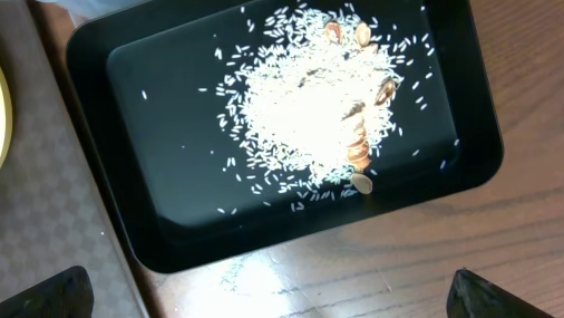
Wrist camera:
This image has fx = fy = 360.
Tell me the distance between the camera and pixel (272, 174). (Unit: m) 0.293 m.
Estimate how far from the lens pixel (336, 300) is. (Unit: m) 0.307 m.
i need the depth for pixel (65, 151)
(Unit: m) 0.290 m.
Find the real distance, not the image one, between pixel (163, 228) and pixel (148, 315). (Unit: m) 0.080 m.
Pixel (451, 90) — depth? (Unit: m) 0.283 m.
How far is pixel (451, 90) from pixel (65, 151)? (Unit: m) 0.312 m.
